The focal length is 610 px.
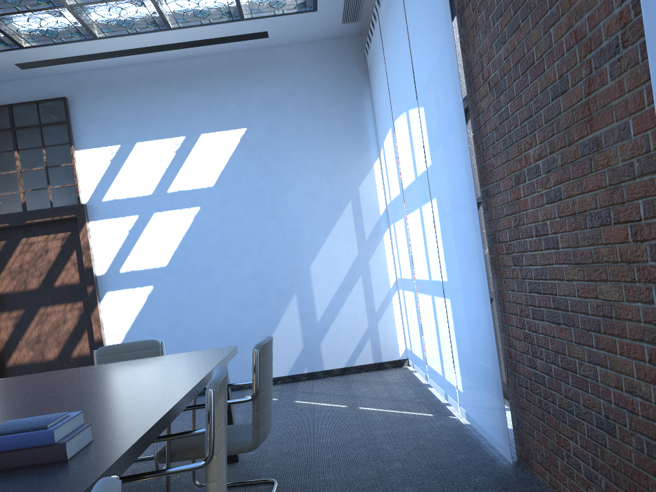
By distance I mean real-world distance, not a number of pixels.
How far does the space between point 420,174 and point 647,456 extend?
3.20 metres

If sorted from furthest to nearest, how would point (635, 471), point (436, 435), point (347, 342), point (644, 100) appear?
point (347, 342), point (436, 435), point (635, 471), point (644, 100)

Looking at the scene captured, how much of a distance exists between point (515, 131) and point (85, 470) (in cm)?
232

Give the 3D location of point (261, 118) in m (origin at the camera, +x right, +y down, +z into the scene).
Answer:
(-0.80, -1.51, 7.34)

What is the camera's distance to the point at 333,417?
206 inches

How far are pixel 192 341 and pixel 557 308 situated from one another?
17.4 feet

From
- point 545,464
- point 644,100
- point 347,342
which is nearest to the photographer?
point 644,100

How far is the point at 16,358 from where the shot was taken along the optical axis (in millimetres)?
7210

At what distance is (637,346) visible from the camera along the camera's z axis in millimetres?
2030

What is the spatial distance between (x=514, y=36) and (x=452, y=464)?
242 cm

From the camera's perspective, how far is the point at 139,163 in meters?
7.29

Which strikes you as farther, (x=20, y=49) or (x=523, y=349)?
(x=20, y=49)

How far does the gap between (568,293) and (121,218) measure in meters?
5.87

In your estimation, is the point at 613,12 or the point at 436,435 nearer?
the point at 613,12

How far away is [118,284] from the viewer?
722 cm

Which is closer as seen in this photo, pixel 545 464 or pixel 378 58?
pixel 545 464

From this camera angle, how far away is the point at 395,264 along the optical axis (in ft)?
23.6

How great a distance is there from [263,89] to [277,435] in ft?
13.8

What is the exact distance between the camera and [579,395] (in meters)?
2.56

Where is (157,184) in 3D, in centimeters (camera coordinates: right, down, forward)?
(-203, -73, 728)

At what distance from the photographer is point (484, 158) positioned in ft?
11.4

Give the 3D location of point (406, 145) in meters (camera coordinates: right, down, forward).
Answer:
(0.69, -0.88, 5.45)

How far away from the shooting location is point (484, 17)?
317cm
